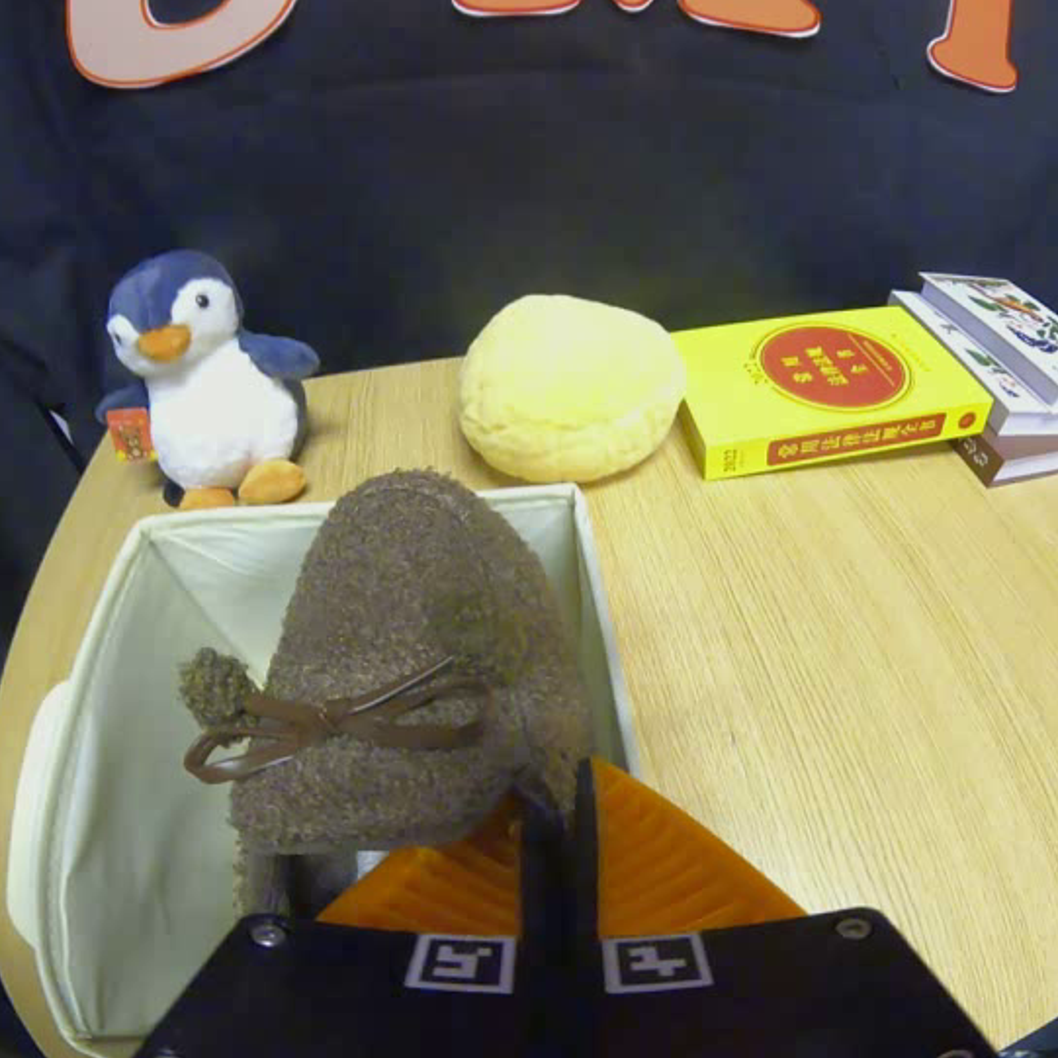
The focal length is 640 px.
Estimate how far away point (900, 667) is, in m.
0.359
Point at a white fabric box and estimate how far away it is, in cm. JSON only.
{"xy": [114, 755], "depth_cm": 17.9}
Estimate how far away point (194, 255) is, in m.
0.376
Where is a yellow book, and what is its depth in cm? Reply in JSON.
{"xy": [830, 390], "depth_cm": 49.4}
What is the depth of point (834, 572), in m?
0.424
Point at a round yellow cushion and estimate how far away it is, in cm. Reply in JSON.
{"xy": [572, 386], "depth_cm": 41.7}
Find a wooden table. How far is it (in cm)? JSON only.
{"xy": [859, 658], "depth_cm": 36.8}
